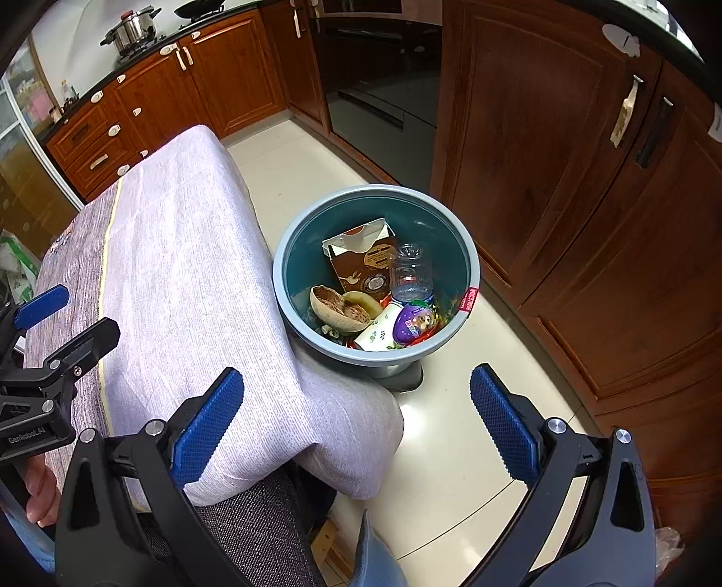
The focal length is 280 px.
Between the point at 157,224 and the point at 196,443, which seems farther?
the point at 157,224

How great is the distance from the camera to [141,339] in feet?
0.702

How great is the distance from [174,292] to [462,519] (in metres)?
0.715

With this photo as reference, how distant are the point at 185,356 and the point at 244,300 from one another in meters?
0.075

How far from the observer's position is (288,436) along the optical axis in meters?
0.170

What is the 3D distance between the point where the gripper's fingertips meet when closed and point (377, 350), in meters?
0.234

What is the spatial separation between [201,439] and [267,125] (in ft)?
5.186

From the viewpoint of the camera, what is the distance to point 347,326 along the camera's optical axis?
36.1cm

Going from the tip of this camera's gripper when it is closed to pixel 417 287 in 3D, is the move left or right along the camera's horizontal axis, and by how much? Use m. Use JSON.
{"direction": "right", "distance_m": 0.081}

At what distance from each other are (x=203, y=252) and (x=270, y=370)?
6.00 inches

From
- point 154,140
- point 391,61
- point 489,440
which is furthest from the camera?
point 154,140

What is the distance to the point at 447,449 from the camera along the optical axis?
1.786 ft

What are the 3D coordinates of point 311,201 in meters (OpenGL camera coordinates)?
(-0.167, 0.326, -0.954)

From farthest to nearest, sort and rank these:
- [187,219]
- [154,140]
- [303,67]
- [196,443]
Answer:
1. [154,140]
2. [303,67]
3. [187,219]
4. [196,443]

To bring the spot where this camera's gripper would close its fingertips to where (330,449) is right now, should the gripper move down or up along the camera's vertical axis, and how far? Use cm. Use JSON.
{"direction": "down", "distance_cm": 7.9}

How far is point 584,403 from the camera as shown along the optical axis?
0.474m

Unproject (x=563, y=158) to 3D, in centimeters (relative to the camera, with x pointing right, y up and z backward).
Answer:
(29.9, 19.3, -28.6)

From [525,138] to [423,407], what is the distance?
1.931 ft

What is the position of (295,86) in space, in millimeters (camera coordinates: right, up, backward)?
(-274, 904, -962)

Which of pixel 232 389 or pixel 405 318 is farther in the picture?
pixel 405 318

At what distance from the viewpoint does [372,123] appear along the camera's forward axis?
71.3cm

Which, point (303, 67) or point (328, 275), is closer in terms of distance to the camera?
point (328, 275)

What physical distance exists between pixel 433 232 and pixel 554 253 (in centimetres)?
26.0

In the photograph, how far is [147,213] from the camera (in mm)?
310

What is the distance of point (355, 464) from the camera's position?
0.199 m

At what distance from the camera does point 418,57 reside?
0.393m

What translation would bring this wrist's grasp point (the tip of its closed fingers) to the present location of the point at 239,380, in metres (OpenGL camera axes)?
(-0.050, 0.000, 0.027)
